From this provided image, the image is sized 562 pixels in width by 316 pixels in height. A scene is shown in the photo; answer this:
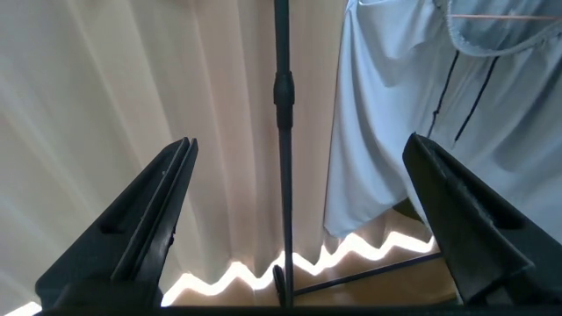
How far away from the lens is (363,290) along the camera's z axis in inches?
41.48

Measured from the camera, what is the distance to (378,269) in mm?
1107
